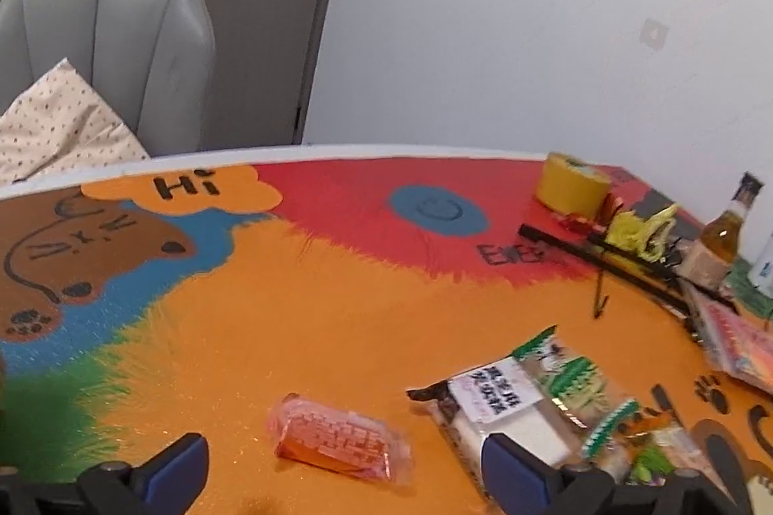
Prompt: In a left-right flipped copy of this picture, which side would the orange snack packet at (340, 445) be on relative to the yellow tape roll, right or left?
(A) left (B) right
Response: (B)

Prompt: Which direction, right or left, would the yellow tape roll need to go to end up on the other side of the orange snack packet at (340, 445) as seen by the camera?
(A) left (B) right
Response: (A)

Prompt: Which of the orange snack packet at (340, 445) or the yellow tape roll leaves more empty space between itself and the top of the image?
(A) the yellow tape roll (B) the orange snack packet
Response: (B)

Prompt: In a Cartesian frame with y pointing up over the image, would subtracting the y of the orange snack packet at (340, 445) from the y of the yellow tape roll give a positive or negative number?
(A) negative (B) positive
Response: (B)

